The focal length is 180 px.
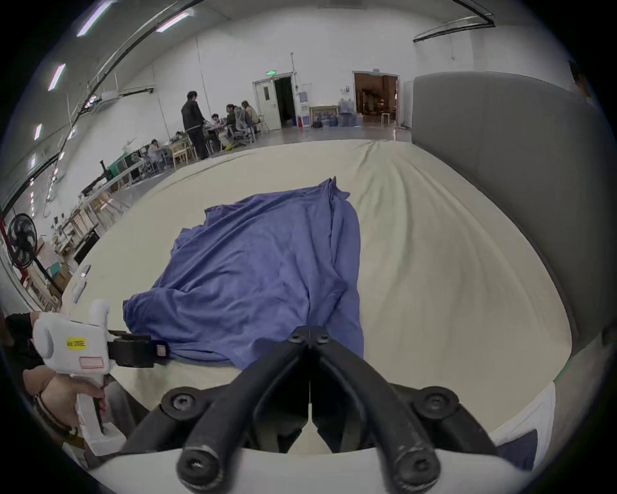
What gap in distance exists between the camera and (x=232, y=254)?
0.37m

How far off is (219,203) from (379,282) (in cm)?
54.6

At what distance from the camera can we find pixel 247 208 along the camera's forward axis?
19.00 inches

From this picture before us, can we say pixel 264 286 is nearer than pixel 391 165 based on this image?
Yes

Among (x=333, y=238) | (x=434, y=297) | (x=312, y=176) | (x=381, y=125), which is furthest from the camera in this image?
(x=381, y=125)

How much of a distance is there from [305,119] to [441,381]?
22.972ft

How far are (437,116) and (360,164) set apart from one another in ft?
1.91

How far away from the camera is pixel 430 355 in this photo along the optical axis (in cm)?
18.3

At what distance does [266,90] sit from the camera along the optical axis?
15.585 ft

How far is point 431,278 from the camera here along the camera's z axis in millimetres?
272

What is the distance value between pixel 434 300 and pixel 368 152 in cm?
83.0

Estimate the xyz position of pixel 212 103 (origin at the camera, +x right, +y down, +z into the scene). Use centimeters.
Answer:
(-361.1, -541.1, 480.5)

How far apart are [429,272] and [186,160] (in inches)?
227.71

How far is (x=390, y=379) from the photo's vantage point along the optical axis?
173 millimetres

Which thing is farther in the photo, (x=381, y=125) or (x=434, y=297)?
(x=381, y=125)

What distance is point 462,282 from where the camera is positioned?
25.1cm

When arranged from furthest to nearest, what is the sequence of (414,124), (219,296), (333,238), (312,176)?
(414,124), (312,176), (333,238), (219,296)

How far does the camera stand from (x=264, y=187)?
23.79 inches

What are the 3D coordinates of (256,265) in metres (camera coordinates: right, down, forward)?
(-0.099, 0.035, 0.338)

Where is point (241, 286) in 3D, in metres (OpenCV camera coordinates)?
(-0.118, 0.069, 0.305)

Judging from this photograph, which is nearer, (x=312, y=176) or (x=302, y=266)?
(x=302, y=266)

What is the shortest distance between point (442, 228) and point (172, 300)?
0.59 m

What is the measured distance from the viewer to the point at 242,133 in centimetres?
387.4
